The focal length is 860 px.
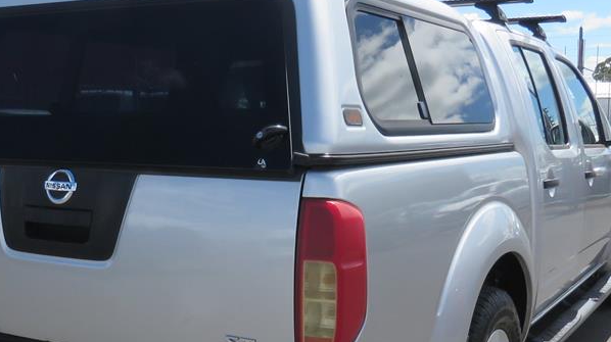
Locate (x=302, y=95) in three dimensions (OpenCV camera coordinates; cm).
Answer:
(-1, -22, 253)

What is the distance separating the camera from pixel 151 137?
2693 millimetres

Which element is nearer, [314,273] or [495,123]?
[314,273]

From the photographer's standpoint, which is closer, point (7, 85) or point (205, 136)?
point (205, 136)

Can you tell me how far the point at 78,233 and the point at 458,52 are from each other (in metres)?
1.81

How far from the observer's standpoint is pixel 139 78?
289 cm

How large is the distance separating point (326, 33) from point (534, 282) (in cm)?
177

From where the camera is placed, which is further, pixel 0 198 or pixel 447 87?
pixel 447 87

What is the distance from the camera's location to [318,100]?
251cm

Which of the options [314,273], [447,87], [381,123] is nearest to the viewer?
[314,273]

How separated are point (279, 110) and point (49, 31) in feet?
3.56

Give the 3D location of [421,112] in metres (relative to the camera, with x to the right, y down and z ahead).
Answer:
(0.42, -0.21, 3.12)

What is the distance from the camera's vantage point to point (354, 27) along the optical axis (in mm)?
2811

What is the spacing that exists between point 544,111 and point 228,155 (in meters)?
2.37

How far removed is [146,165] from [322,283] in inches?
27.3

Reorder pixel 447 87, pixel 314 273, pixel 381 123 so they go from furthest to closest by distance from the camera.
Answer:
pixel 447 87 > pixel 381 123 > pixel 314 273

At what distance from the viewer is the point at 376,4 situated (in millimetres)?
3021

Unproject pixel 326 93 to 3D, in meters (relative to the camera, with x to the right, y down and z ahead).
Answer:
(0.06, -0.23, 2.53)

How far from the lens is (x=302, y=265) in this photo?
235cm

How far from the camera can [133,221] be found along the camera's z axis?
2.60 meters

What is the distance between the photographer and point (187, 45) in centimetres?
281

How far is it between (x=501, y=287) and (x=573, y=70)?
2.37 meters

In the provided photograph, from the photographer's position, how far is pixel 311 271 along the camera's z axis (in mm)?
2355
